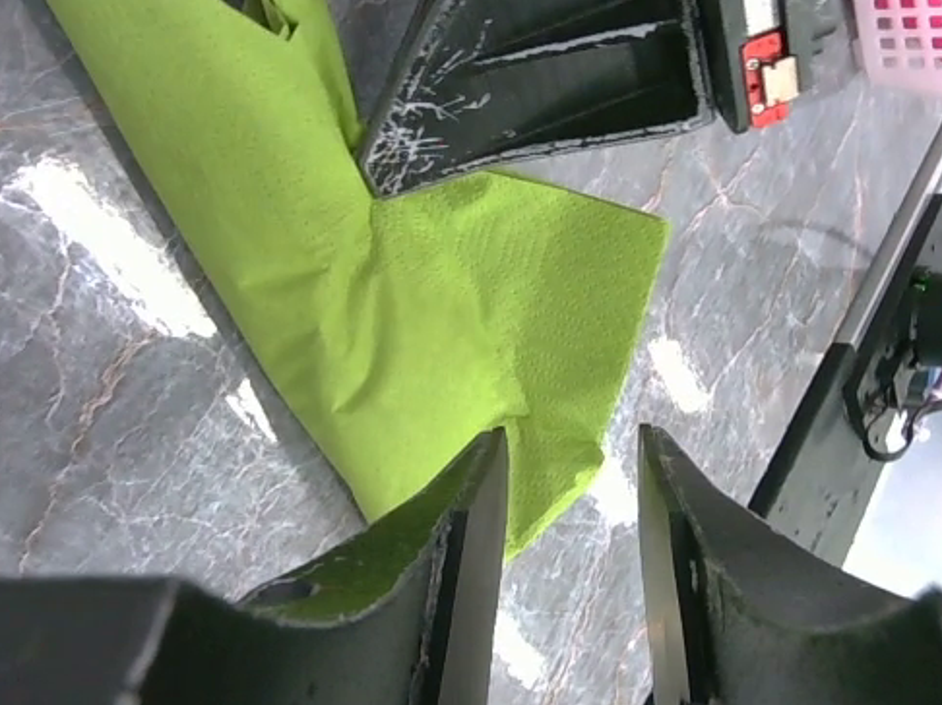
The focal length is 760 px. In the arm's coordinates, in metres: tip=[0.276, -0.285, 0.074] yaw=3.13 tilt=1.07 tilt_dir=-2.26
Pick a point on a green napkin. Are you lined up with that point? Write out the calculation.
Green napkin: at (444, 314)
Where the gripper would land if it went straight down: (396, 408)
Gap right in the image ≈ 0.018 m
Gap up in the image ≈ 0.021 m
Image right, in the arm's axes = (cos(yaw), sin(yaw)) = (cos(3.13), sin(3.13)) = (-1.000, 0.012)
Image up, in the arm's axes = (-sin(yaw), cos(yaw)) = (-0.012, -1.000)
Move = gap right × image right + gap up × image up = 0.018 × (-1.000, 0.012) + 0.021 × (-0.012, -1.000) = (-0.018, -0.021) m
Goal = tip + move = (0.276, -0.285) + (-0.018, -0.021) = (0.258, -0.306) m
Distance to move = √((-0.018)² + (-0.021)²) = 0.028 m
Lined up (within 0.02 m)? 0.028 ≥ 0.02, so no
